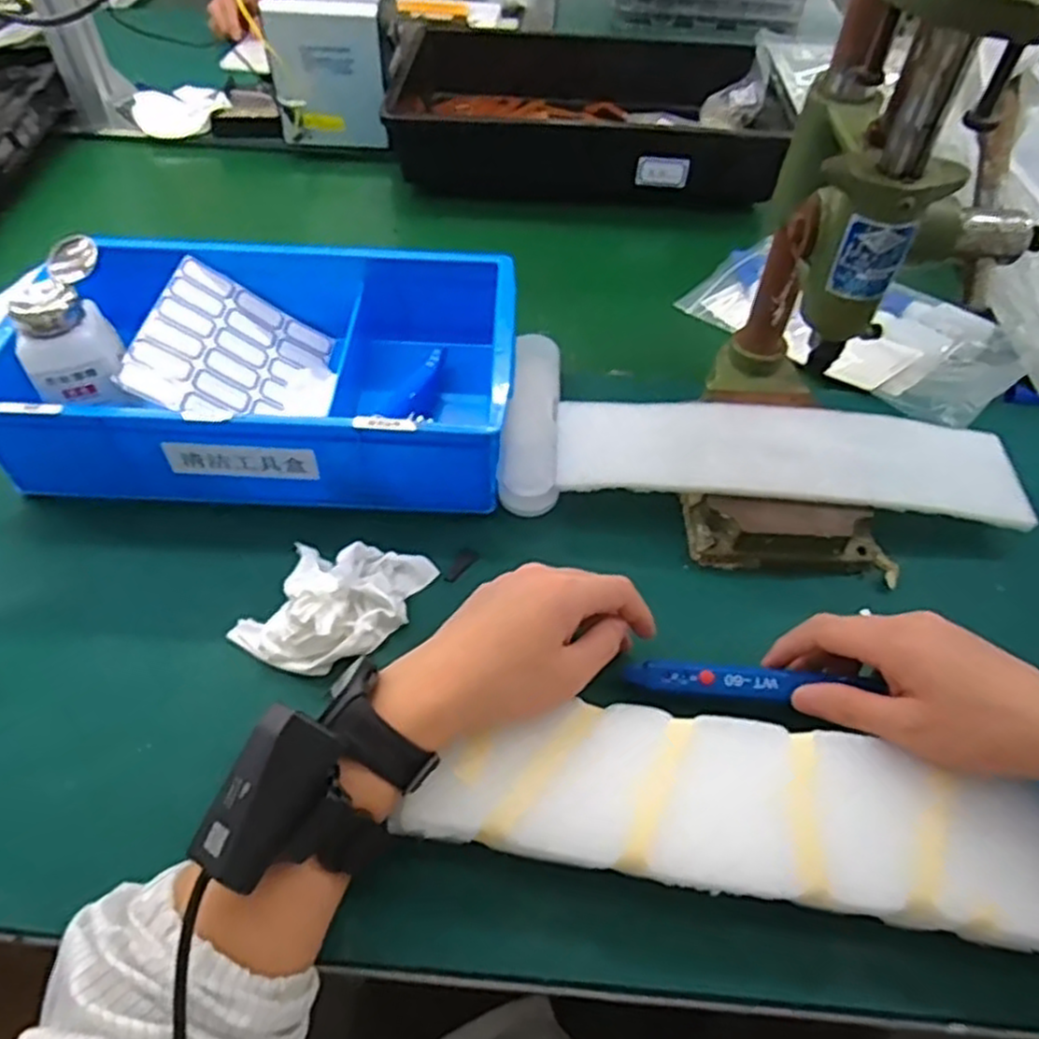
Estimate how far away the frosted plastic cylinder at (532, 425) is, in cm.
59.4
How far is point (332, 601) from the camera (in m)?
0.455
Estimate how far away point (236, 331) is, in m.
0.564
